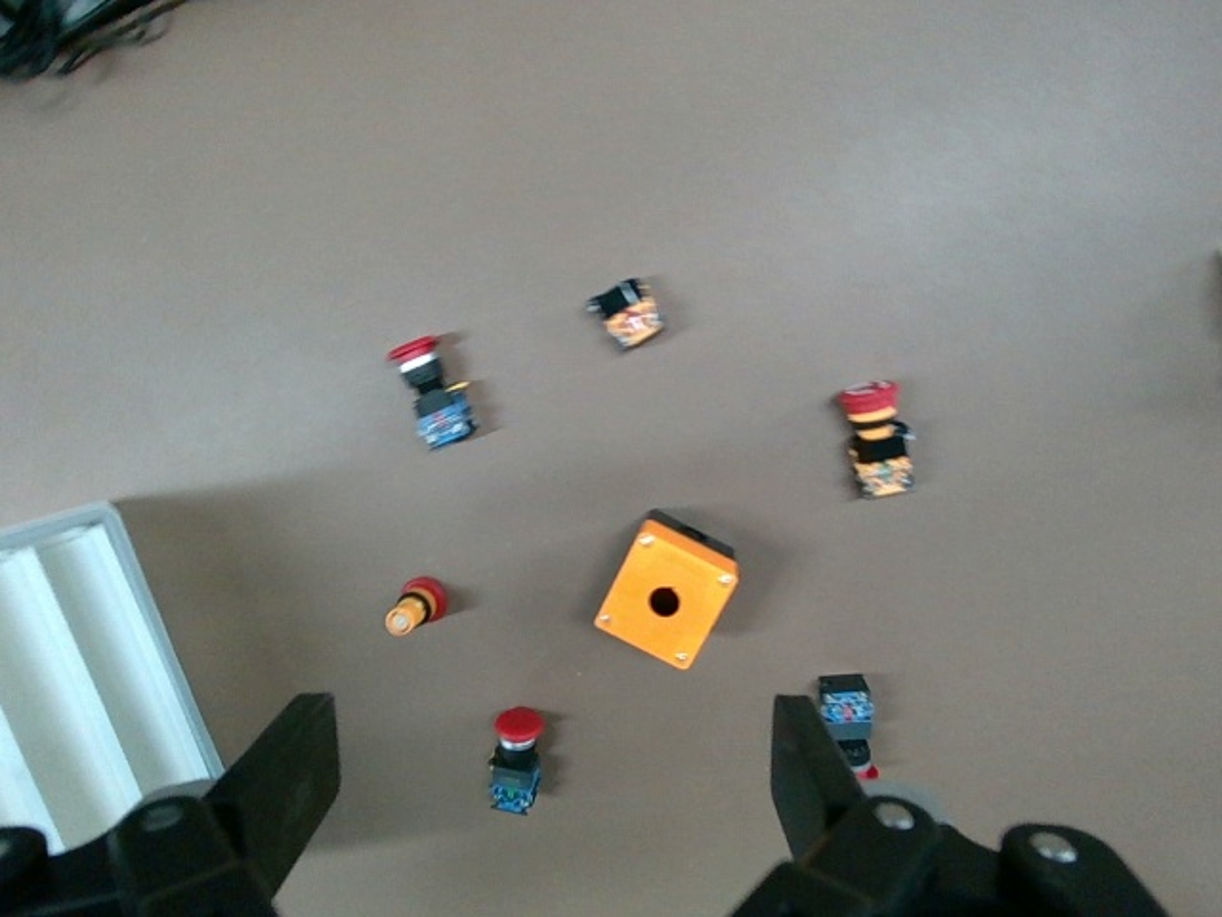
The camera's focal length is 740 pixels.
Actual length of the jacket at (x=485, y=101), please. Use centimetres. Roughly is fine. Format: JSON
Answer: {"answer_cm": null}
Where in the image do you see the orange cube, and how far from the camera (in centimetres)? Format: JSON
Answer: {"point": [665, 593], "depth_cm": 51}
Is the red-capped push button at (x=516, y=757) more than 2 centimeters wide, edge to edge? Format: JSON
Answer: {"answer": true}
